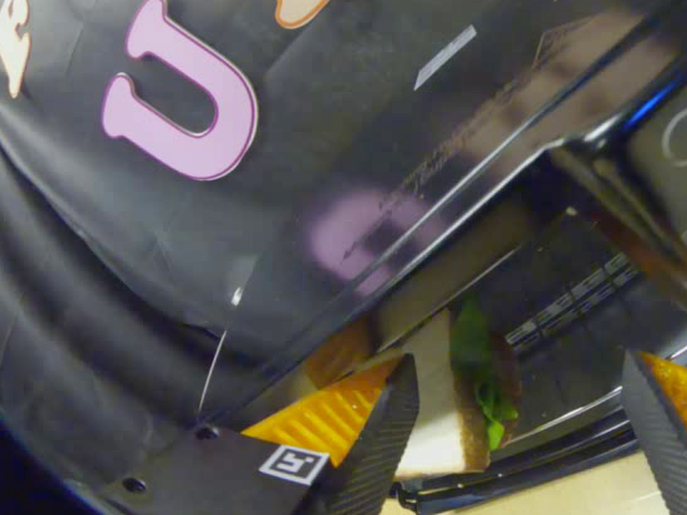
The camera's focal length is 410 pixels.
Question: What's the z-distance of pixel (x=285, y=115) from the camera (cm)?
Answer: The depth is 58.6 centimetres.

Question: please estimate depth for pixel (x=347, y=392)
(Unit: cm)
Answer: Roughly 12.7 centimetres from the viewpoint.

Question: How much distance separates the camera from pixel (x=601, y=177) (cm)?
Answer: Pixel (x=601, y=177) sits about 5.7 centimetres away.

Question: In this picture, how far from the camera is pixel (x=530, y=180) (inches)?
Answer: Roughly 2.6 inches.

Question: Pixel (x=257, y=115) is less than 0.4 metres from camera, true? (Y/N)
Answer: N

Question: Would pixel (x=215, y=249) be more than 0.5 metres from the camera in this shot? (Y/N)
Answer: Y

